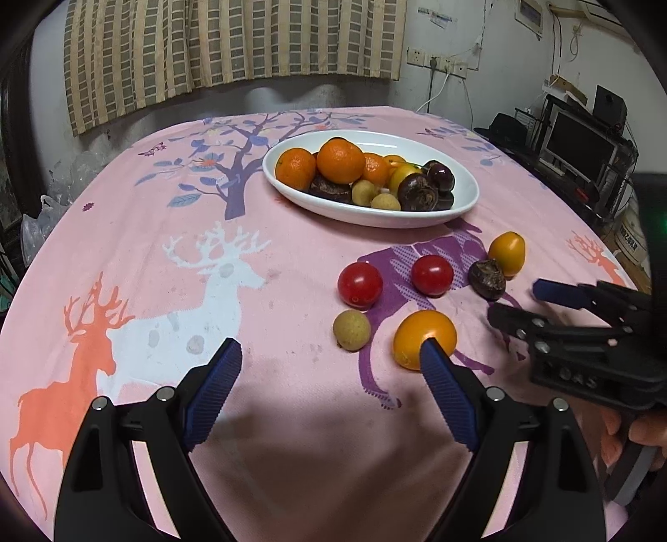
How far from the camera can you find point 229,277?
18.8 centimetres

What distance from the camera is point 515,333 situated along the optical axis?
4.91 inches

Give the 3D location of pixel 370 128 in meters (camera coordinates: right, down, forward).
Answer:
(0.084, -0.305, 0.471)

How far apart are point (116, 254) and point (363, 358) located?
253mm

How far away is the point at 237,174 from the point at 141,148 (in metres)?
0.350

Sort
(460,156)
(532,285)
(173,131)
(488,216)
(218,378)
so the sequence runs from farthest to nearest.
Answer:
(173,131) > (460,156) > (488,216) > (532,285) > (218,378)

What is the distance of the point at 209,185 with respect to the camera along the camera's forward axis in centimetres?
29.2

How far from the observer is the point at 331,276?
7.51 inches

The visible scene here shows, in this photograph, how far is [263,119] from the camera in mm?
480

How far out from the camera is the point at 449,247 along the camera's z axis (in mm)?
219

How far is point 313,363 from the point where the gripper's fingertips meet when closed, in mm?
26

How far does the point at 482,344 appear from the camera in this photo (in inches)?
6.05

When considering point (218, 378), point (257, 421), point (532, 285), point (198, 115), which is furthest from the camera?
point (198, 115)

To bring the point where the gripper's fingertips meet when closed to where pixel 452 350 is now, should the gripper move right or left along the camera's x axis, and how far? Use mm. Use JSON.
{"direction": "right", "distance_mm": 71}

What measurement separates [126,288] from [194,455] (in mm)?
150

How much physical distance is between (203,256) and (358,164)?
0.162 meters

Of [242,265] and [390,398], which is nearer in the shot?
[390,398]

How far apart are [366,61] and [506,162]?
0.683m

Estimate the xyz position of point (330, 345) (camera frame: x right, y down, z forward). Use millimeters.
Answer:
(0, 44, 154)

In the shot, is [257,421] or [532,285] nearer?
[257,421]

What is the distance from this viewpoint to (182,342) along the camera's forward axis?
0.147m

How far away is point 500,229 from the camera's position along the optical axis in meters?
0.243

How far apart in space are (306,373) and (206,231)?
168 millimetres

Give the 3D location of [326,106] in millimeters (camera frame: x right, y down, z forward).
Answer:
(-14, -704, 908)

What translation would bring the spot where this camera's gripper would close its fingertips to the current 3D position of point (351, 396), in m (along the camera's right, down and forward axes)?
(0.012, 0.034, 0.001)

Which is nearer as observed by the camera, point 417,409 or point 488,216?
point 417,409

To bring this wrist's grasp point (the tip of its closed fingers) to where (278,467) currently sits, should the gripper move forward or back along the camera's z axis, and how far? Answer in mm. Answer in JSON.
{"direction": "back", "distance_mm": 29}
